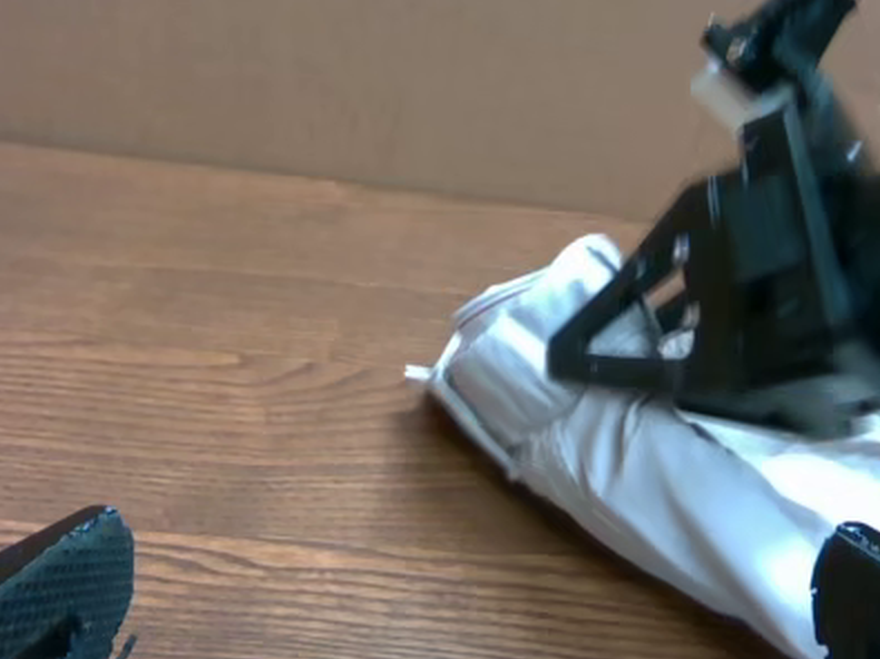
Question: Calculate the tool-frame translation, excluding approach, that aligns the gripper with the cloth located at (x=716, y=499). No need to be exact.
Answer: 8 cm right, then 11 cm down

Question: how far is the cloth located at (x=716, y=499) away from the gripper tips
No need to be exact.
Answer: 19 cm

